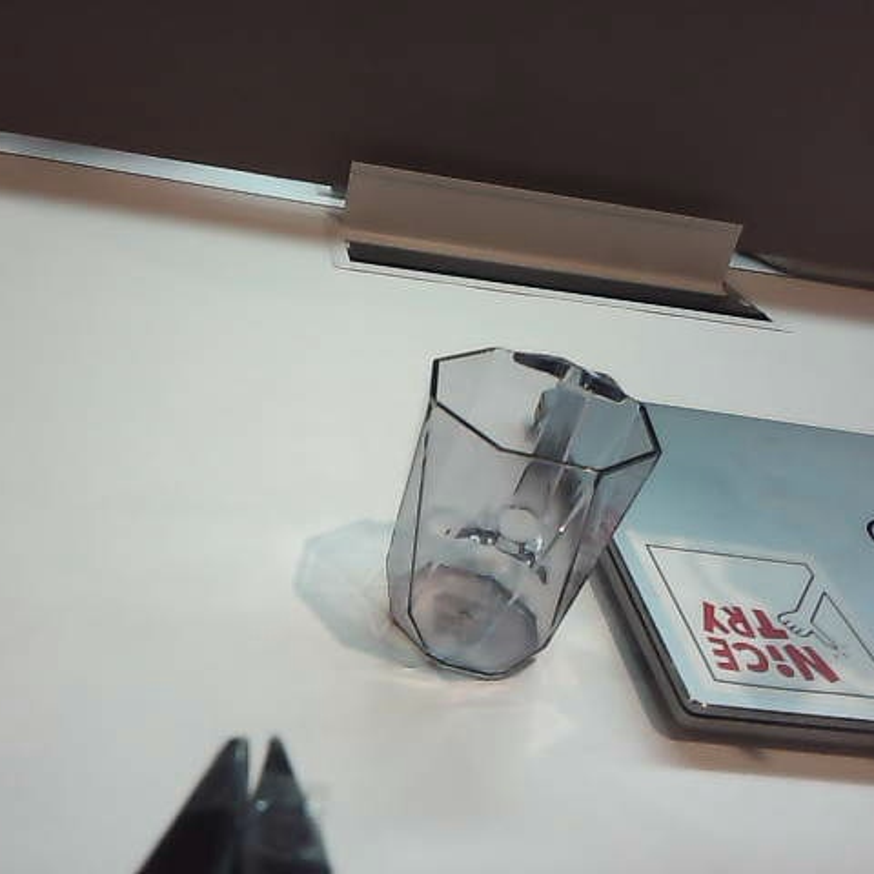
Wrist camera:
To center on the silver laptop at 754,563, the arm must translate right.
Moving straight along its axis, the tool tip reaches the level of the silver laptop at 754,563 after 231 mm.
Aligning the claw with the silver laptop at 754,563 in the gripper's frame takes 192 mm to the right and 146 mm down.
